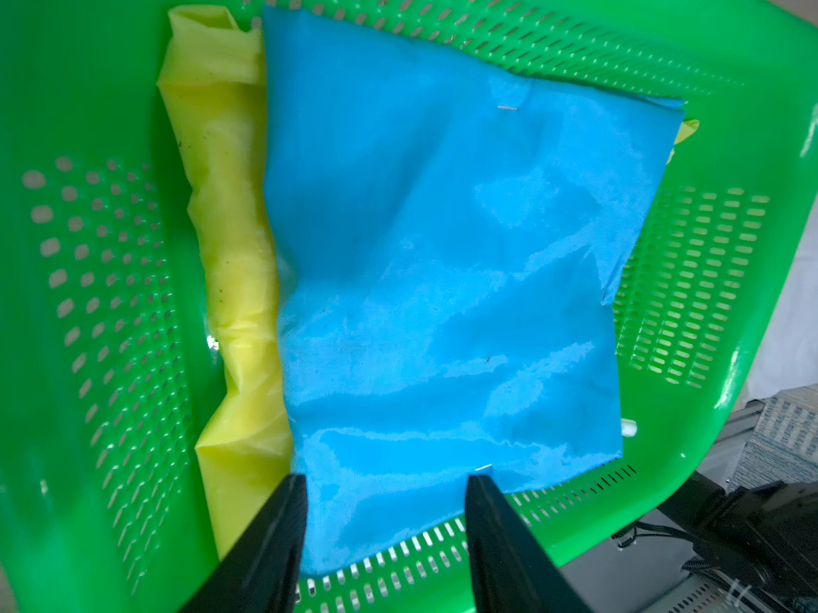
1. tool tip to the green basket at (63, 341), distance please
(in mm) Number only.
96
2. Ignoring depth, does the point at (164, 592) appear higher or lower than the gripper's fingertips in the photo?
lower
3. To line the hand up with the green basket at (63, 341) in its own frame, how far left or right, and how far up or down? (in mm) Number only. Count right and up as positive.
[-87, 38]
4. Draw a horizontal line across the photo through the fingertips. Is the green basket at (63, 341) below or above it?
above
